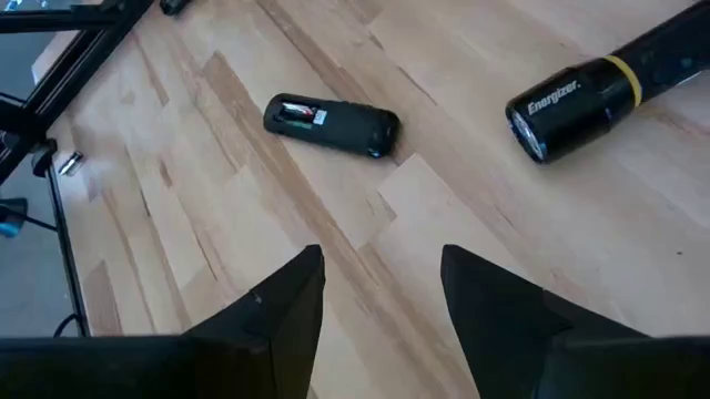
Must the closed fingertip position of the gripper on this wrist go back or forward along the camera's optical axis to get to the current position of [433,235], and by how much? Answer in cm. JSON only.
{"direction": "forward", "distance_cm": 15.6}

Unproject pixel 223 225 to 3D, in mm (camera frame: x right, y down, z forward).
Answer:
(-129, 25, 358)

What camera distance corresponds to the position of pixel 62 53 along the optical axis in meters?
0.567

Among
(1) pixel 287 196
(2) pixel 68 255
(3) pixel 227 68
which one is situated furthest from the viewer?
(2) pixel 68 255

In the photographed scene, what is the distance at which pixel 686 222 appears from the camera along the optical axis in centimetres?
20.4

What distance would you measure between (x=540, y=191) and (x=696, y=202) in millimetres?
79

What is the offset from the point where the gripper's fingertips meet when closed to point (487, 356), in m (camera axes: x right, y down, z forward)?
(0.019, 0.016, -0.030)

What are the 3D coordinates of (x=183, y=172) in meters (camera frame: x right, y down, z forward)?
(-0.190, -0.032, 0.403)

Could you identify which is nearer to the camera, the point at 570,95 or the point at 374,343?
the point at 570,95

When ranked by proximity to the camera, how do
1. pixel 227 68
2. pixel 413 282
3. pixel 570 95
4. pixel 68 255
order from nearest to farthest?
pixel 570 95, pixel 413 282, pixel 227 68, pixel 68 255

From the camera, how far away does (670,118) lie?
0.219 m

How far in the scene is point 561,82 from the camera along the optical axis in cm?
20.7

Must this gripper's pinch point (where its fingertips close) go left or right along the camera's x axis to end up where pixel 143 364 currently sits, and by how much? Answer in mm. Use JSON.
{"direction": "left", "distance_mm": 31}

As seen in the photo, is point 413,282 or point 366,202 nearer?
point 413,282

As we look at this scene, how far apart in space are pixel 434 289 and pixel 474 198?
0.232ft

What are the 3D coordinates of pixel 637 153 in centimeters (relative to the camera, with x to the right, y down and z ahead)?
(17.7, -2.9, 22.2)

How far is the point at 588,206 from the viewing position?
8.92 inches

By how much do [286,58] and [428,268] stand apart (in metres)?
0.259

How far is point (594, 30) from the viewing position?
24.9cm

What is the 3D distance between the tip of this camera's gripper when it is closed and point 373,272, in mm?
173

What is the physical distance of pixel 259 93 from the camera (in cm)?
38.0

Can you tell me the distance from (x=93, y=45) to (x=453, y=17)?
53.4 centimetres

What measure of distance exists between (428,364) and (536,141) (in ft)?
0.527

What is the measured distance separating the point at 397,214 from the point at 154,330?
28.0 cm

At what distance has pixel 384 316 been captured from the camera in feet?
0.874

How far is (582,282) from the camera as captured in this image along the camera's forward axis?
0.219 m

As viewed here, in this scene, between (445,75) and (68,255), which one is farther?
(68,255)
